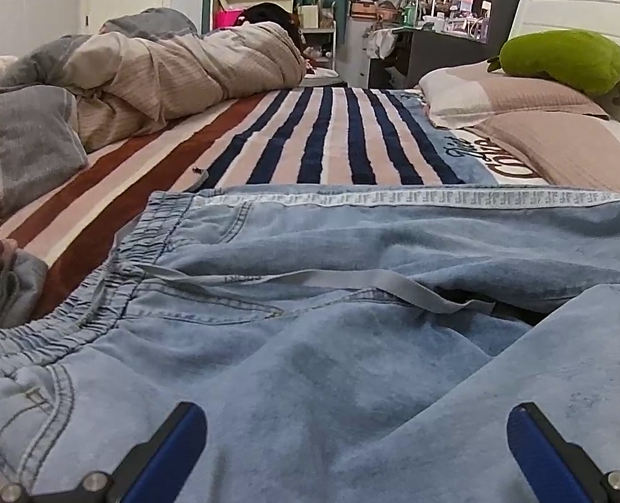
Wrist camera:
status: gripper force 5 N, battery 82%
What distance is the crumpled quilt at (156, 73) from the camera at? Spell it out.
Six hundred seventy-two millimetres.
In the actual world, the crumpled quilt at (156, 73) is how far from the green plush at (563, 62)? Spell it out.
Nine hundred sixty millimetres.
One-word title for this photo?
Laundry
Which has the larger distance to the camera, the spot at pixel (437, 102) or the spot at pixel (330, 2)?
The spot at pixel (330, 2).
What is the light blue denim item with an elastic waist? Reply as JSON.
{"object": "pants"}
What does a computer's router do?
A router passes data between networks, such as a home network and the internet.
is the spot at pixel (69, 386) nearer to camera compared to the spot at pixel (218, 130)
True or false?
True.
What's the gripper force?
The gripper force is 5 N.
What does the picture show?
A gripper is in front of a pair of light blue denim pants laid on a striped bed, with a crumpled quilt, pillows and a green plush further back.
